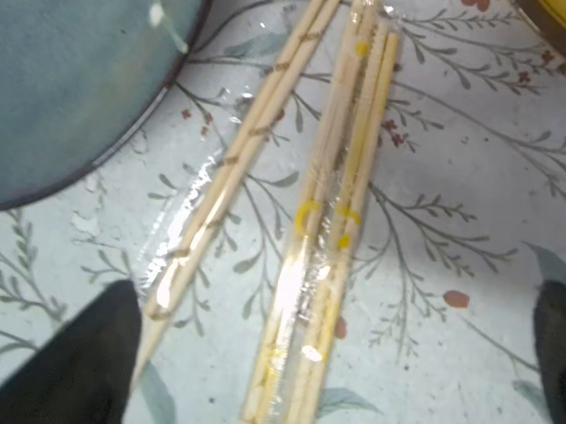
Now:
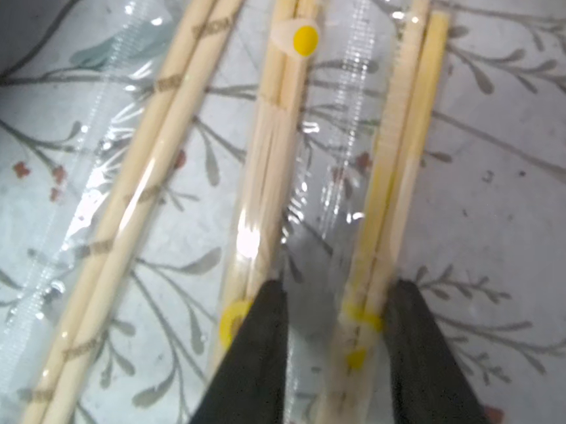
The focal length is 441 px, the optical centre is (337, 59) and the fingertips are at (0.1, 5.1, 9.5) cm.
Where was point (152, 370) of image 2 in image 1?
[248, 248]
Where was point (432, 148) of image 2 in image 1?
[432, 119]
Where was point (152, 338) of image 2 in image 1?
[251, 227]
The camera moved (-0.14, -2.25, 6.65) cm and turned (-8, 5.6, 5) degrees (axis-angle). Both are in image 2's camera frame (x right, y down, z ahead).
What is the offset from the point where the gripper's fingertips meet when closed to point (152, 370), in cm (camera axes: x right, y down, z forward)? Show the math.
In image 1: (248, 248)
Lens distortion: small
With the camera's turn undone = (248, 248) rotated by (8, -5.6, -5) degrees = (222, 191)
Shift in y = 191 − 370 = -179 px
Pixels from centre = 191 − 59 = 132 px
Depth = (focal length × move down − pixels from centre × move ahead) ÷ shift = (441 × (-2.25) − 132 × 6.65) ÷ (-179) = (-992.25 − 877.8) ÷ (-179) = -1870.05 ÷ (-179) = 10.4 cm
Right of the camera ≈ -4.4 cm
Down from the camera ≈ 6.9 cm
From the fingertips = (right, down, depth) − fingertips = (-4.4, 6.9, 10.4) − (0.1, 5.1, 9.5) = (-4.5, 1.8, 0.9) cm
Between the fingers? no
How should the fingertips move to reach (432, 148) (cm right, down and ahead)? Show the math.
In image 1: (432, 119)
Lens distortion: small
With the camera's turn undone = (432, 119) rotated by (8, -5.6, -5) degrees = (389, 50)
Shift in y = 50 − 148 = -98 px
Pixels from centre = 50 − 59 = -9 px
Depth = (focal length × move down − pixels from centre × move ahead) ÷ shift = (441 × (-2.25) − (-9) × 6.65) ÷ (-98) = (-992.25 − (-59.85)) ÷ (-98) = -932.4 ÷ (-98) = 9.5 cm
Right of the camera = (x − centre x) × depth ÷ focal length = (432 − 337) × 9.5 ÷ 441 = 2.0 cm
Down from the camera = (y − centre y) × depth ÷ focal length = (148 − 59) × 9.5 ÷ 441 = 1.9 cm
From the fingertips = (right, down, depth) − fingertips = (2.0, 1.9, 9.5) − (0.1, 5.1, 9.5) = (1.9, -3.2, 0.0) cm
Between the fingers? no
